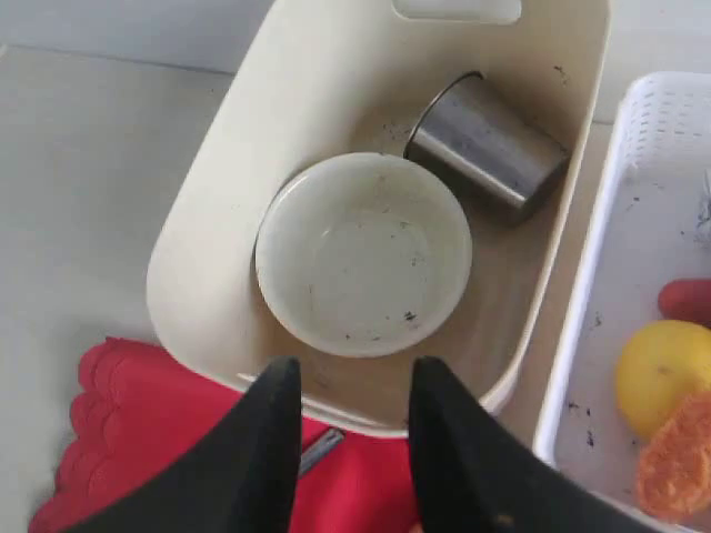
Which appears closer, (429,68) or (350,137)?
(429,68)

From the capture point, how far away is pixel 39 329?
1.509 feet

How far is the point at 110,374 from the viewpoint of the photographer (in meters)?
0.377

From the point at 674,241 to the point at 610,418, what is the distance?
0.111 meters

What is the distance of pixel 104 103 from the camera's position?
547 mm

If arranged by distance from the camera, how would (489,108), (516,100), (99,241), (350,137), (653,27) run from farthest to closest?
(99,241) > (350,137) > (516,100) > (489,108) > (653,27)

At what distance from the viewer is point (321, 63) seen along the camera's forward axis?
34.9 cm

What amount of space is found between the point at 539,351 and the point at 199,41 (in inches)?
14.69

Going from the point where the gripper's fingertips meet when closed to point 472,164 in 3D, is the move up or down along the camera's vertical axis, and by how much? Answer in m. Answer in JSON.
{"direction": "up", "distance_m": 0.081}

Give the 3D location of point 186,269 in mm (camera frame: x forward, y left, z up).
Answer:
(277, 84, -13)

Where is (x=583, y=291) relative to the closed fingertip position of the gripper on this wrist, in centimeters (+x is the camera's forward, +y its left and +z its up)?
(13.5, -10.5, 1.2)

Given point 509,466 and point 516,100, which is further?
point 516,100

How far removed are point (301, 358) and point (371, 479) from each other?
3.48 inches

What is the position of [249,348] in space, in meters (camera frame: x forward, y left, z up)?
(0.328, 0.062, -0.062)

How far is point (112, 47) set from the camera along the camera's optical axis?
1.806ft

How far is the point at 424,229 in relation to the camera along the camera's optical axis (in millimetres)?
375

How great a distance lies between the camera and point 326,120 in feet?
1.228

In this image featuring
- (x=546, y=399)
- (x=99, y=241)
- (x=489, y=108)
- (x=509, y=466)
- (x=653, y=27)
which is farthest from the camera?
(x=99, y=241)

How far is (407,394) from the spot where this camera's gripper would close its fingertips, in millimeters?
231

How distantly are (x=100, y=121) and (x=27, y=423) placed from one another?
0.923 ft

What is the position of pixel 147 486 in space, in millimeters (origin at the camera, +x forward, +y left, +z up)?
(70, 26, -31)

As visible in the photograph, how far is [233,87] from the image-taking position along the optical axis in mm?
292

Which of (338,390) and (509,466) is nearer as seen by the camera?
(509,466)

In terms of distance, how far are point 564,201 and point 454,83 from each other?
0.143m

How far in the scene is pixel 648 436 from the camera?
26.3 cm

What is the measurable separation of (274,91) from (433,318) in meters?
0.167

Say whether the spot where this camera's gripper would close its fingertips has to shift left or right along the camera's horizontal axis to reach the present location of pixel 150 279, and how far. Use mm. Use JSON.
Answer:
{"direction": "left", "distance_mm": 97}
